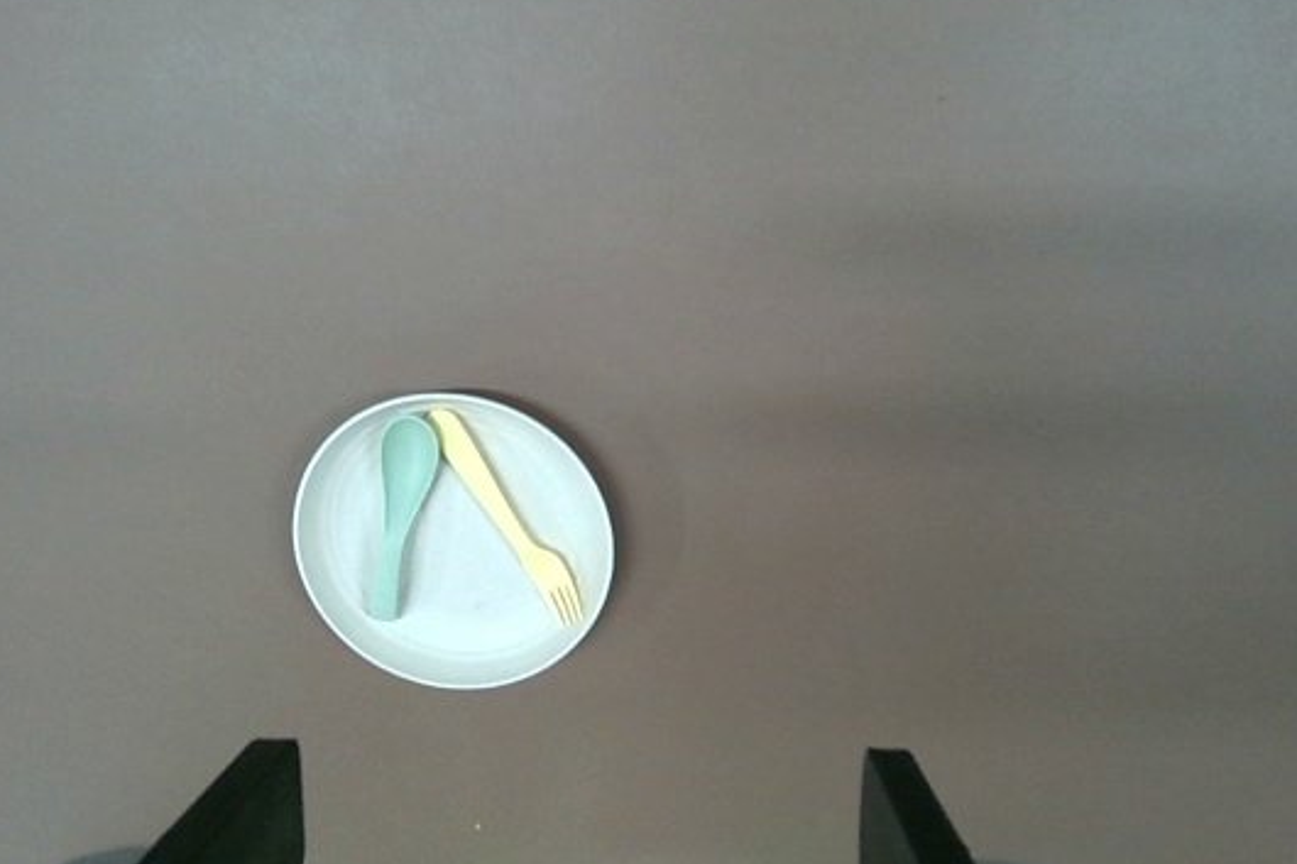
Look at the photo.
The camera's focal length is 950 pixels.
Grasp planning: width of the plate at (475, 627)?
Maybe 7.8 inches.
How far are the fork at (546, 569) and the plate at (475, 627) from each other?
About 2.7 inches apart.
